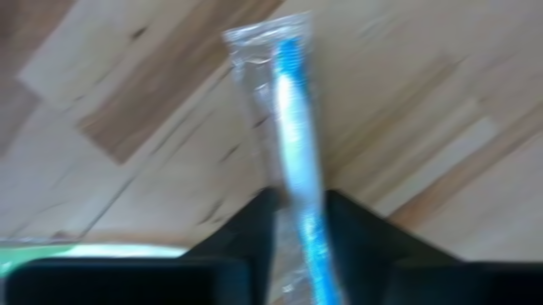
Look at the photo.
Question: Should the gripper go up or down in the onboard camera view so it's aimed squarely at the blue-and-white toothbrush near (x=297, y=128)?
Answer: Up.

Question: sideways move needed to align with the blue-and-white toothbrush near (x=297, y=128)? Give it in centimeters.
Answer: 0.2 cm left.

